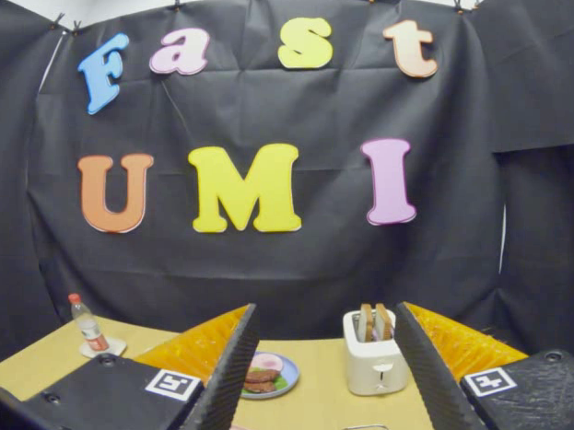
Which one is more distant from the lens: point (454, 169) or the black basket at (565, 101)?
Not in this picture.
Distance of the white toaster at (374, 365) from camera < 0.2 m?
No.
